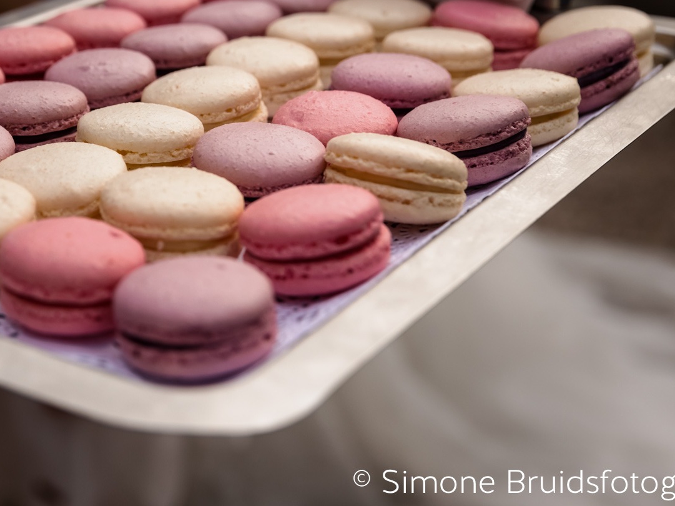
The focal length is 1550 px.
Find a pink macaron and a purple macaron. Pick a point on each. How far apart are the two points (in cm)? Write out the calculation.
Pink macaron: at (194, 317), depth ≈ 44.8 cm
Purple macaron: at (261, 157), depth ≈ 54.0 cm
Offset in the image plane ≈ 5.1 cm
Depth offset = 54.0 − 44.8 = 9.2 cm
Total distance = √(offset in the image plane² + depth offset²) = √(5.1² + 9.2²) = 10.5 cm
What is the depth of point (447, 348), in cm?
107.2
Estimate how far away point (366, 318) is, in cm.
45.3
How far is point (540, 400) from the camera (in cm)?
105.9
